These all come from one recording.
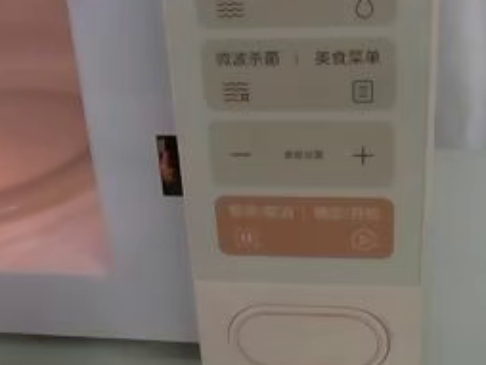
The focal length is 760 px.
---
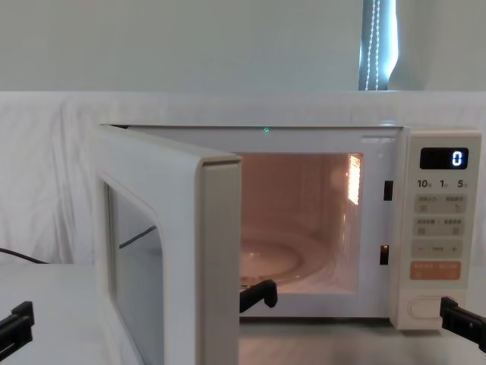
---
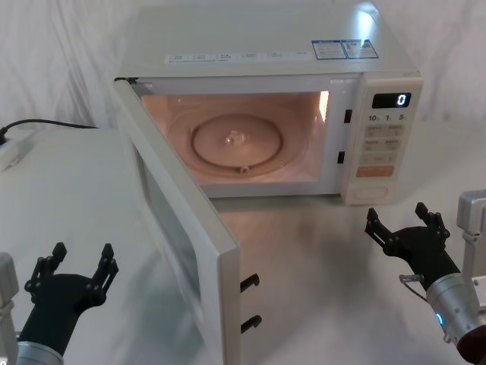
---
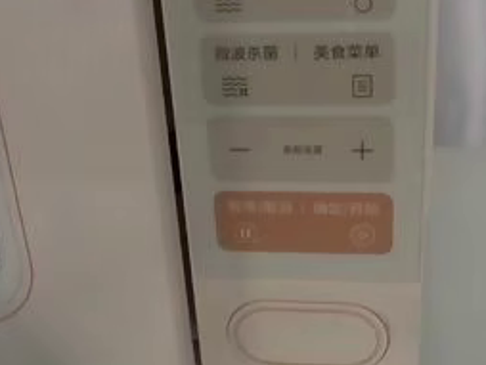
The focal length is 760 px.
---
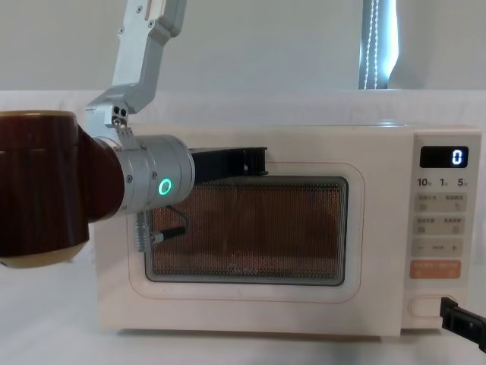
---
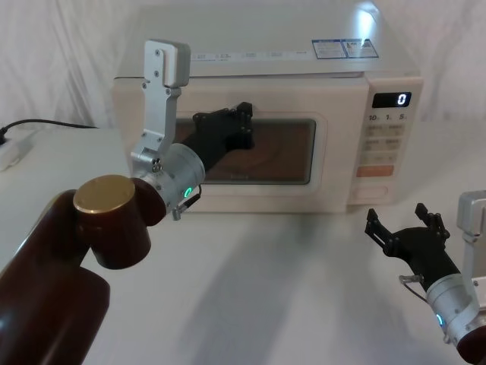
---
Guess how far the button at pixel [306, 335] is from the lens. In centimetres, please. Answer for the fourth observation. 26.7 cm.
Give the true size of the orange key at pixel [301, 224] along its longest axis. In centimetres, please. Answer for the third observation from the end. My estimate is 5.9 cm.
